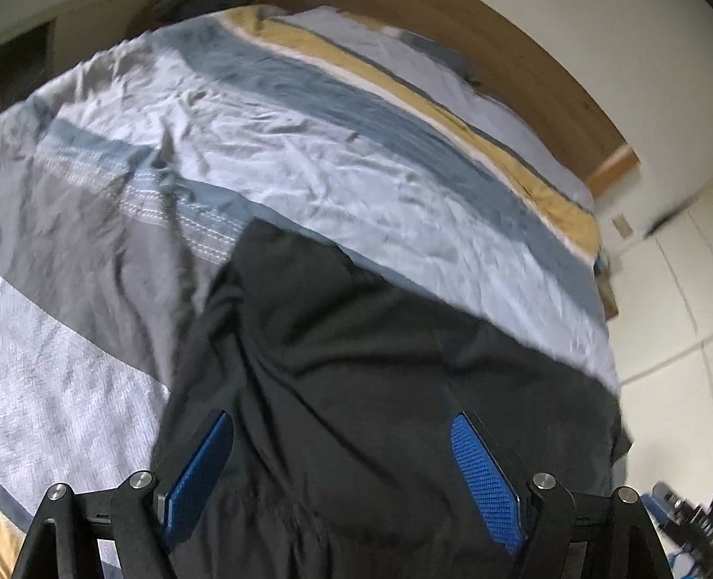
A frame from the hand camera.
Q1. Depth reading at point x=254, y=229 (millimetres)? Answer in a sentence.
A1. That's 211 millimetres.

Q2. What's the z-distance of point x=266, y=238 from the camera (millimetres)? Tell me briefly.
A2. Around 208 millimetres.

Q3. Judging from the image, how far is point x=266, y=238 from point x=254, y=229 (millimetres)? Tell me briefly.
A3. About 12 millimetres apart.

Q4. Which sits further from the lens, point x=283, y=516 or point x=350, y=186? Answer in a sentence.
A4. Point x=350, y=186 is further away.

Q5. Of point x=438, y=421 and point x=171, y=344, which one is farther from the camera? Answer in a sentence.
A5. It would be point x=171, y=344.

